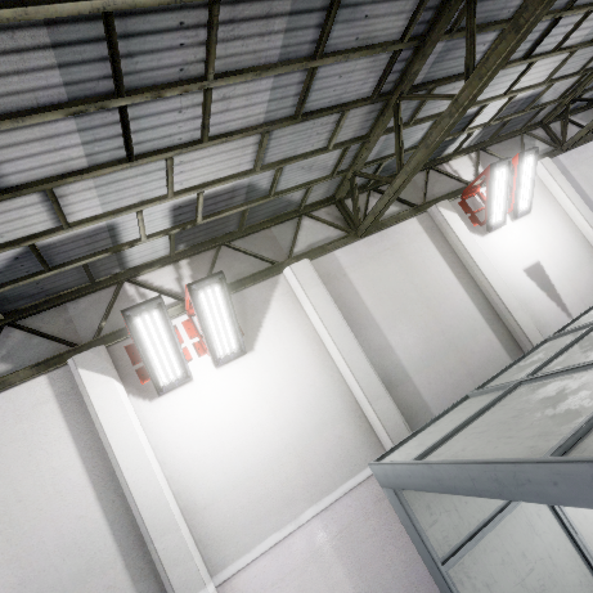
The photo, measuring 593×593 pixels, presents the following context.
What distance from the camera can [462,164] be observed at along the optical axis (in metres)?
10.7

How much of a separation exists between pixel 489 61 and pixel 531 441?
4.51 meters

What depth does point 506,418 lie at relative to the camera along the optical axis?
4321mm

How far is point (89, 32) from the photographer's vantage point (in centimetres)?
346

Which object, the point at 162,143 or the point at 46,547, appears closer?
the point at 162,143

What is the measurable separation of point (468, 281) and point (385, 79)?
4.96 meters

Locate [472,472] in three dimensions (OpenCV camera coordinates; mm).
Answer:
(1542, 1543, 3575)

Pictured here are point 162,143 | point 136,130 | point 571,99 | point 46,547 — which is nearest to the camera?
point 136,130

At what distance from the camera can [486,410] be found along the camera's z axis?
5.00 m

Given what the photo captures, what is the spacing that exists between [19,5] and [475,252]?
879 cm

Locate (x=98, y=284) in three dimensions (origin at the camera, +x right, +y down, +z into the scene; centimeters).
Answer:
(-342, -20, 712)

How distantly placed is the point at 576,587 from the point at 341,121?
7274 millimetres

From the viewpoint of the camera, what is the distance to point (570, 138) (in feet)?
38.1

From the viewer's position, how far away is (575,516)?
5668 millimetres

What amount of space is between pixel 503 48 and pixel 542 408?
416 cm

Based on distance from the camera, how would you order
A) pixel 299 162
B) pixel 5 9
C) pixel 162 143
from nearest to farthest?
pixel 5 9 → pixel 162 143 → pixel 299 162

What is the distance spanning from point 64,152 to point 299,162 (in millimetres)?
3778

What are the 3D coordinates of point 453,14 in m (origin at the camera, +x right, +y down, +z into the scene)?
(2.05, -3.68, 5.43)

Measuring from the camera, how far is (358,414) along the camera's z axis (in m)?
7.44

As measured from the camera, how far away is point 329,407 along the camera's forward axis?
736 centimetres

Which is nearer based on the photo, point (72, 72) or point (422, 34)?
point (72, 72)

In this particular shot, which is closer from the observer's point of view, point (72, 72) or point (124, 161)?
point (72, 72)

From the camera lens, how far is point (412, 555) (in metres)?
6.78
